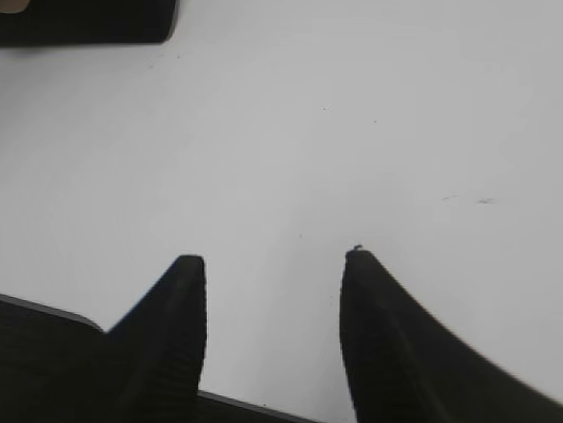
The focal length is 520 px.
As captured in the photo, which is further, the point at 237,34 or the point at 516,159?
the point at 237,34

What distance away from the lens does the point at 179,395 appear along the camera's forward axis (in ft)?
0.302

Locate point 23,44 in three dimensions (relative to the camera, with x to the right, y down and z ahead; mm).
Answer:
(-212, -137, 428)

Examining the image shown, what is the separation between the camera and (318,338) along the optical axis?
0.324 m

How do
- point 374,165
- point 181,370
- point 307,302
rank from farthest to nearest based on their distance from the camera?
point 374,165 → point 307,302 → point 181,370

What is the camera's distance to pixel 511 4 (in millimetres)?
479

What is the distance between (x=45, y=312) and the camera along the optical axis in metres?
0.326

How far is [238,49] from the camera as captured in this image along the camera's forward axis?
17.40 inches

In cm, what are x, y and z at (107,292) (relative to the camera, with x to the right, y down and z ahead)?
(-11.0, 5.1, 33.4)

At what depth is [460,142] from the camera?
0.401m

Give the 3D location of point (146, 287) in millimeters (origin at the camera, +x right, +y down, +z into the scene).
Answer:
(-86, 48, 336)

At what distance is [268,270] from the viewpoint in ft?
1.129

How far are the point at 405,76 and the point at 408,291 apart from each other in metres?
0.189

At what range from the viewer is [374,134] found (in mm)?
402

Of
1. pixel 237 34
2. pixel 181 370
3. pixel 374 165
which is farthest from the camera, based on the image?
pixel 237 34

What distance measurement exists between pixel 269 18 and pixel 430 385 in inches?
17.21

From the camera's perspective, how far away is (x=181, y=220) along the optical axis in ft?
1.183

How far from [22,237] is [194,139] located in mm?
135

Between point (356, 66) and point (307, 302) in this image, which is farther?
point (356, 66)

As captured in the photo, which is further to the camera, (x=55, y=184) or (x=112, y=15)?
(x=112, y=15)

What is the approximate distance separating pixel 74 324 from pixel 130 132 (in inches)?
5.74

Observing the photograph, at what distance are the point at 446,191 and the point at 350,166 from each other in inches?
2.80

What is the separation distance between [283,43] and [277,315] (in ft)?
0.790
